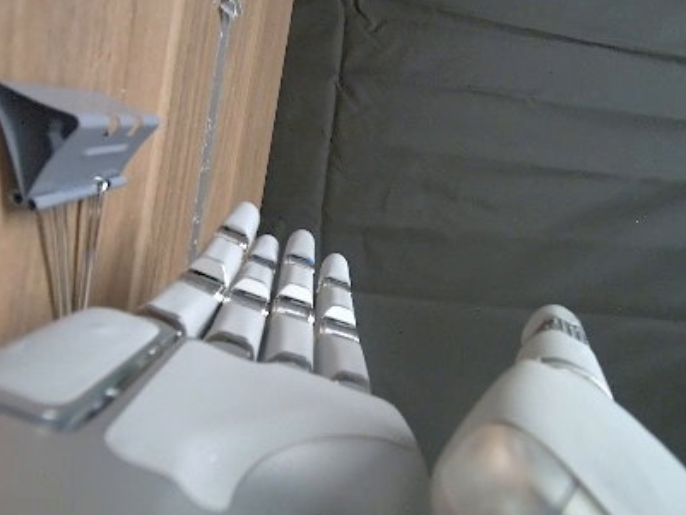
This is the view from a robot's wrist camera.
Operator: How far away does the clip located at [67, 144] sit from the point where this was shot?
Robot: 11.1 centimeters or so.
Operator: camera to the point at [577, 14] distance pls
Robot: I'd say 57.5 centimeters.
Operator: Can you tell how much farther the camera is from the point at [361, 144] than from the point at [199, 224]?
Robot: Depth difference is 26.9 centimeters.
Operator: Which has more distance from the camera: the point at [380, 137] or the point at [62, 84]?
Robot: The point at [380, 137].
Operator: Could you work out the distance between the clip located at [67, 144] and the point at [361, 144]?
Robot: approx 48.2 centimeters
